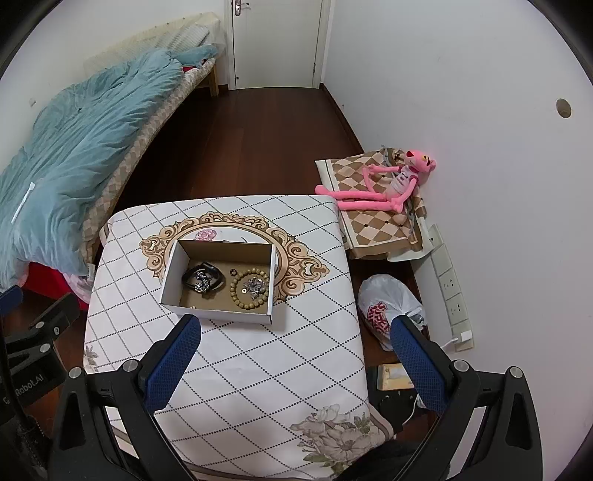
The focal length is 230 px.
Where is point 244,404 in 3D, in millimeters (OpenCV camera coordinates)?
(-82, 250, 307)

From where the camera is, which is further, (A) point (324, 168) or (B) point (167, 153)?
(B) point (167, 153)

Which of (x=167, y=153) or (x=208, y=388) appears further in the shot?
(x=167, y=153)

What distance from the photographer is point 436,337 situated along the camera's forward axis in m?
0.677

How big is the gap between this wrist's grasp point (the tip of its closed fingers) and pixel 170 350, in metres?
0.073

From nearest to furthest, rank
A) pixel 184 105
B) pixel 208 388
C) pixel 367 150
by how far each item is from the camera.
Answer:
pixel 208 388 < pixel 367 150 < pixel 184 105

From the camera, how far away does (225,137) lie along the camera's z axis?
4.539 ft

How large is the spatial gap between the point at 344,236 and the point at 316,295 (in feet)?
1.311

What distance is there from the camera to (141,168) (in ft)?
3.926

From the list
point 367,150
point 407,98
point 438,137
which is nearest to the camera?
point 438,137

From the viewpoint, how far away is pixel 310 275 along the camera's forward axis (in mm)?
432

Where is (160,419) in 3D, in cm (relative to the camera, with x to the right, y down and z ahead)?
(-23.7, 29.5, 26.9)

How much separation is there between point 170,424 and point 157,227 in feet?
1.379

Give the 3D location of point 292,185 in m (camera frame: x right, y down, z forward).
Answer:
(-0.010, -0.353, 1.174)

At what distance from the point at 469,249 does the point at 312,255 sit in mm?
490

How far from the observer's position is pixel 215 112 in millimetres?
1587

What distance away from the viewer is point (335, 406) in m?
0.312

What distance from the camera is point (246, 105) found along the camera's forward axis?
1.663 metres

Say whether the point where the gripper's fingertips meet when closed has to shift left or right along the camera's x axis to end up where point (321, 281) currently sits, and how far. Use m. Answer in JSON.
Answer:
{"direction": "right", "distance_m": 0.049}

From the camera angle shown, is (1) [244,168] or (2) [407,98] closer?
(2) [407,98]

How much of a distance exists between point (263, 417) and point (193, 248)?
0.321 m

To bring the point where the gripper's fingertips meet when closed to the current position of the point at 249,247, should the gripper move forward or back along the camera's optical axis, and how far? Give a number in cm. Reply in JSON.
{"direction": "forward", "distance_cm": 25.8}

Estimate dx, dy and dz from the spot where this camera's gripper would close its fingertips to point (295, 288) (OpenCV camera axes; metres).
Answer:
(0.001, 0.031, 0.288)

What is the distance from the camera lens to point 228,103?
1689mm

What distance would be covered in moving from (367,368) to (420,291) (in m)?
0.364

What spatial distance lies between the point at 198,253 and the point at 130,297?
0.185 metres

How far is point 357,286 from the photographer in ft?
2.876
